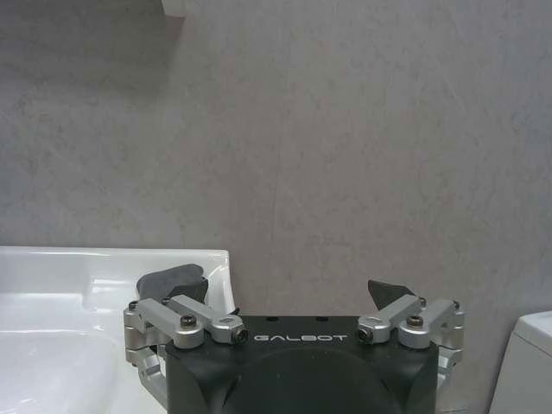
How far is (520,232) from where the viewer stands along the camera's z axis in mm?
732

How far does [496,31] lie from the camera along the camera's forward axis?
2.013ft

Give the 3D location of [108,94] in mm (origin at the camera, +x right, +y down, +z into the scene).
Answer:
(-251, -168, 498)

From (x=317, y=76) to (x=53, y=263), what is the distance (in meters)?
0.516

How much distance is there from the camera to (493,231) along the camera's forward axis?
0.716 meters

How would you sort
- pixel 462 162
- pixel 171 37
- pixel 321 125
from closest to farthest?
1. pixel 171 37
2. pixel 321 125
3. pixel 462 162

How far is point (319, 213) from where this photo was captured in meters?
0.625

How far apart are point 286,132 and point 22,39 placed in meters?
0.400

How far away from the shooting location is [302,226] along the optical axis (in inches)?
24.58

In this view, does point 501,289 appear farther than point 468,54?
Yes

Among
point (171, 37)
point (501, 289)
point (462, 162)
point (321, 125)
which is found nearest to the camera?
point (171, 37)

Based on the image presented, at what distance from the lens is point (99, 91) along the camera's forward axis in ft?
1.624

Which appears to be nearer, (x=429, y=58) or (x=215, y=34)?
(x=215, y=34)

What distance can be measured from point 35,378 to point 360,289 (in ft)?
1.802

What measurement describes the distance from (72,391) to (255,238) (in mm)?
339

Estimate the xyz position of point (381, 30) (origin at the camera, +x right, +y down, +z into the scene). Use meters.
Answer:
(0.177, -0.297, 0.566)

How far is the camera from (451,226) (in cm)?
69.1

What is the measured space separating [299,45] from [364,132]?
18.5 centimetres

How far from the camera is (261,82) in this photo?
1.785 feet

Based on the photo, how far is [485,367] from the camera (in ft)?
2.642

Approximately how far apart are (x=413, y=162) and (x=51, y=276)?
25.61 inches

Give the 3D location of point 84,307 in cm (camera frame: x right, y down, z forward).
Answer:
(-28.8, 15.1, 49.8)

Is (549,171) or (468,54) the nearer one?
(468,54)
